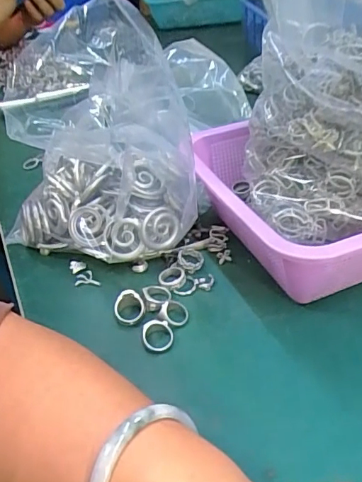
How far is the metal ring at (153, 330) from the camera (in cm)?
35.8
